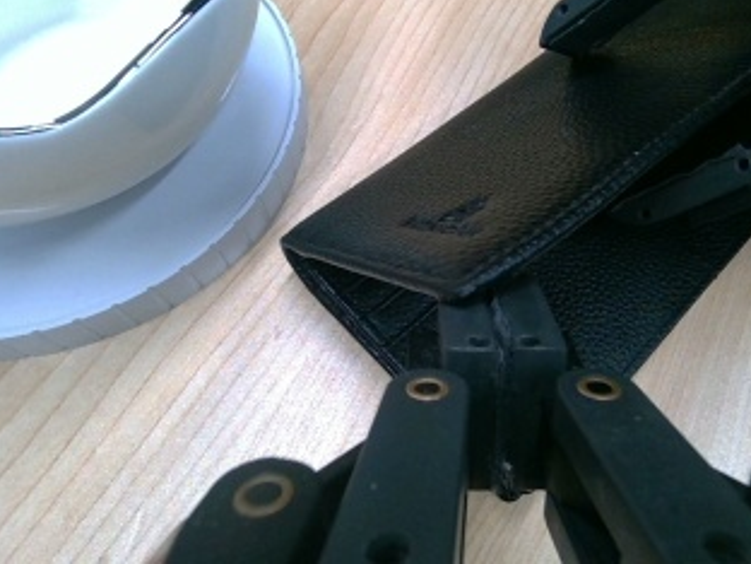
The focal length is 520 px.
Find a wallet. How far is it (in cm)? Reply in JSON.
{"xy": [480, 213], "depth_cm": 11.1}
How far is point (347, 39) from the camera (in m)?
0.21
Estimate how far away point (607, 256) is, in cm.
16.7
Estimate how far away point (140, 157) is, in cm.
12.2
